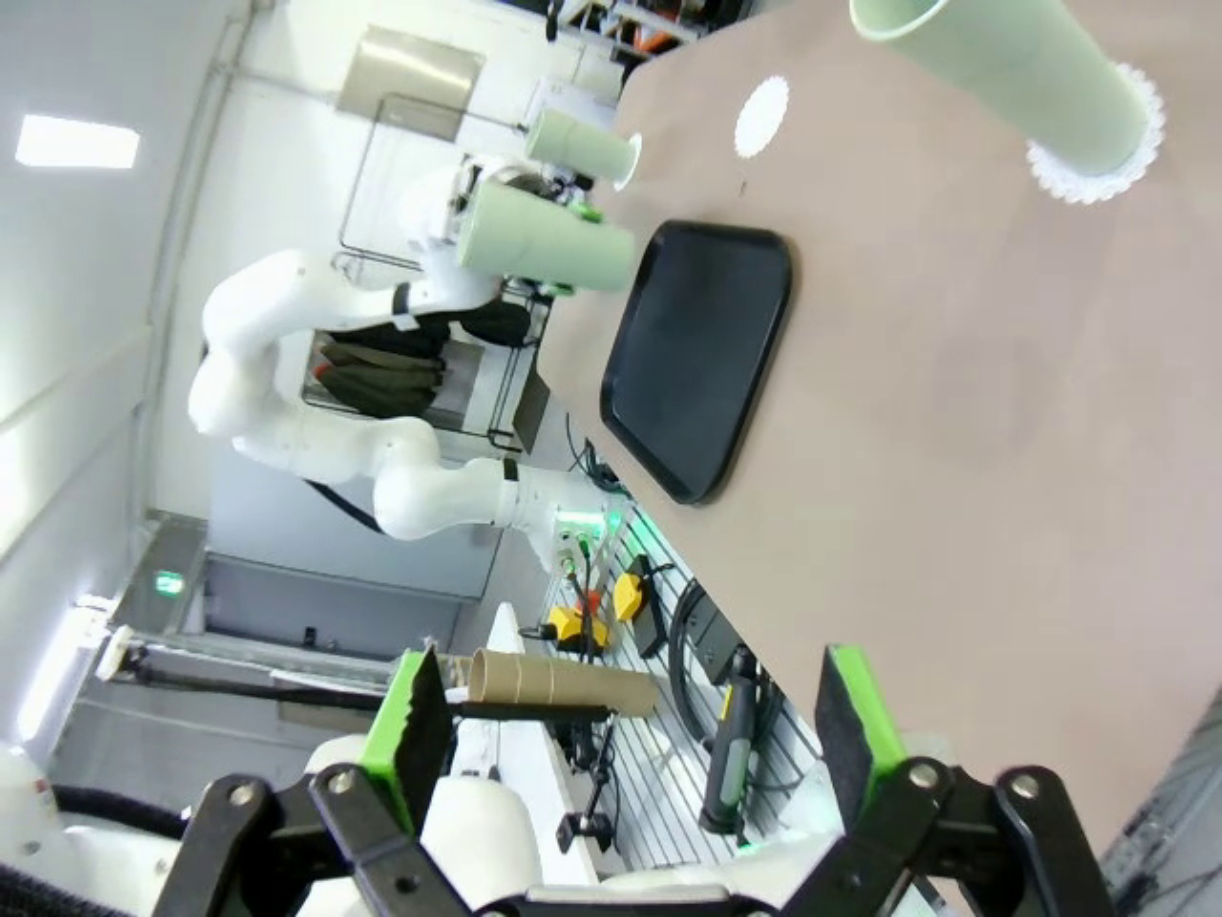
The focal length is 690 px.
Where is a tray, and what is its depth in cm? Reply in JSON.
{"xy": [699, 356], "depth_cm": 68.3}
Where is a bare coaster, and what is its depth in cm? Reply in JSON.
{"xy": [762, 119], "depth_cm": 64.3}
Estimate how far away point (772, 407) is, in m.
0.557
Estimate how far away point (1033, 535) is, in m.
0.313
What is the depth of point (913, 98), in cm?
43.5
